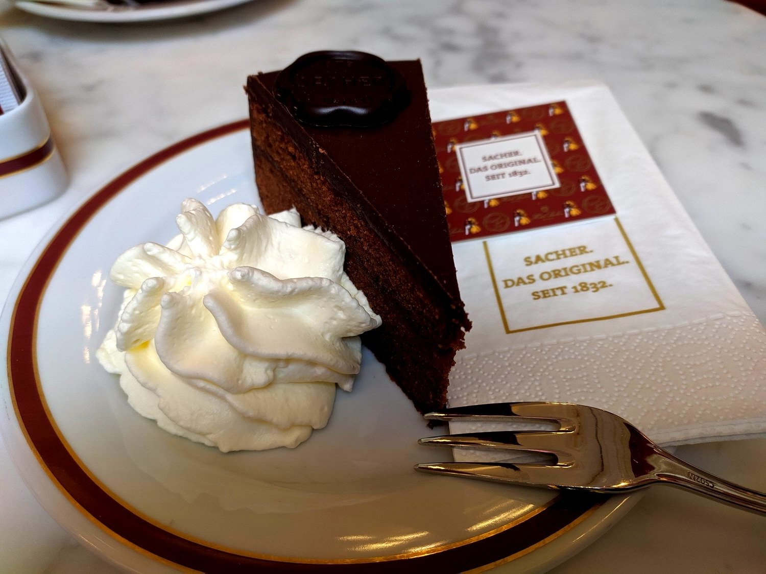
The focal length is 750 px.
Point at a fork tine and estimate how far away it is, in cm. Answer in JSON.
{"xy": [505, 473], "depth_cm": 17.0}
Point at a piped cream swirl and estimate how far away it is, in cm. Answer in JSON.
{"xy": [237, 328], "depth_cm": 18.9}
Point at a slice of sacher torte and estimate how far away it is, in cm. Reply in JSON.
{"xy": [369, 198], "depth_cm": 19.2}
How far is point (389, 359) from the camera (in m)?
0.212
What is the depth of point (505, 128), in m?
0.257
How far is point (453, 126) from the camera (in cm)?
25.9
